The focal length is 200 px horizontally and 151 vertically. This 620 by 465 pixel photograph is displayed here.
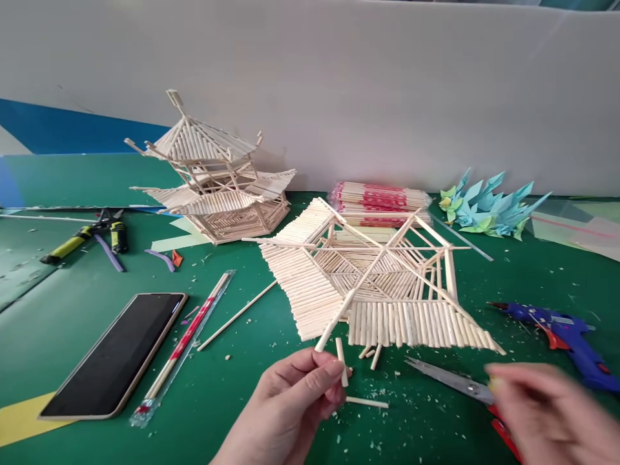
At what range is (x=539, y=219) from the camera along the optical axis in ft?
1.461

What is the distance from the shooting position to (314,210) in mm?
328

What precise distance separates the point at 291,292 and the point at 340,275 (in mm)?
152

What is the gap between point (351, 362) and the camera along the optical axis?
254 millimetres

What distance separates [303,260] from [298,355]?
0.116 metres

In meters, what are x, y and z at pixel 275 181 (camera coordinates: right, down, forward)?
(-0.066, -0.134, 0.412)

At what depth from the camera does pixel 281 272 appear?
0.238m

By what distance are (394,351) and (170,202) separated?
45.4 centimetres

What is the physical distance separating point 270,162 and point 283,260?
0.348 m

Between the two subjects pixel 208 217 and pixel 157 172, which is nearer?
pixel 208 217

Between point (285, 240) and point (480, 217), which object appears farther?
point (480, 217)

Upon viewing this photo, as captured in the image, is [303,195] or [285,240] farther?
[303,195]

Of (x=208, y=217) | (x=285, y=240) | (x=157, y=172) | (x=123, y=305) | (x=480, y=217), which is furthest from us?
(x=157, y=172)

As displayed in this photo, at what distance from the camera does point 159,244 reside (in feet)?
1.459

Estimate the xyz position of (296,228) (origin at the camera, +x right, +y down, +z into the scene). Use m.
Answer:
(-0.018, -0.008, 0.298)

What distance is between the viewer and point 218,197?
1.205ft

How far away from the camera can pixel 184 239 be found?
0.452m

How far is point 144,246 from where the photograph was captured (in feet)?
1.454

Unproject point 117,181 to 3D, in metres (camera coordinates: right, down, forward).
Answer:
(-0.456, -0.164, 0.546)

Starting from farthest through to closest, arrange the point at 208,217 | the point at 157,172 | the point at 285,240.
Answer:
the point at 157,172 → the point at 208,217 → the point at 285,240

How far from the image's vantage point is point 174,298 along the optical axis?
1.105 feet

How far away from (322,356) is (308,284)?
0.082m

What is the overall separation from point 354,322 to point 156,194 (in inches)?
16.26
